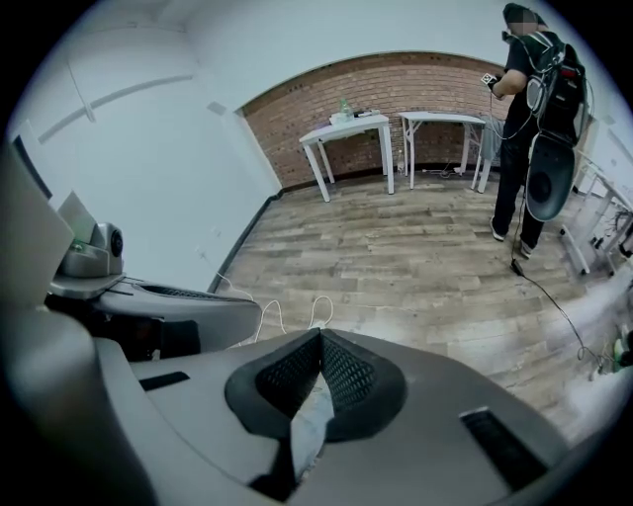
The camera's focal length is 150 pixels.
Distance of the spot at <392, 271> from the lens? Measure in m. 0.9 m
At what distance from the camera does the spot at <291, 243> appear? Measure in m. 1.4 m
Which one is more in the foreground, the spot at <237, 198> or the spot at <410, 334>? the spot at <410, 334>
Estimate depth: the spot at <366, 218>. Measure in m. 1.3 m
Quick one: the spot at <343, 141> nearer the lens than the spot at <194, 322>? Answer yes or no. no
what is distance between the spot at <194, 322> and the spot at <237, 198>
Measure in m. 2.0 m
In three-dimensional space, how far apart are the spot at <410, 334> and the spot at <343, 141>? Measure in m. 2.0 m
